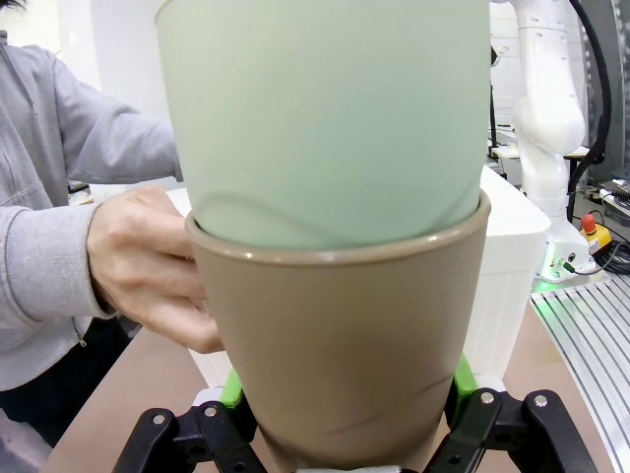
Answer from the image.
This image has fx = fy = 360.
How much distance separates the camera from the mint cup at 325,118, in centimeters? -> 5.8
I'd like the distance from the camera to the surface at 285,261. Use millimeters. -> 67
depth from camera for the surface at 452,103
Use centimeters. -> 6.1
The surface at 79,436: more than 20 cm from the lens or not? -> Yep.
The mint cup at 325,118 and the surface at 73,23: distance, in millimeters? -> 2202
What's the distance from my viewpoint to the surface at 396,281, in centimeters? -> 6.7
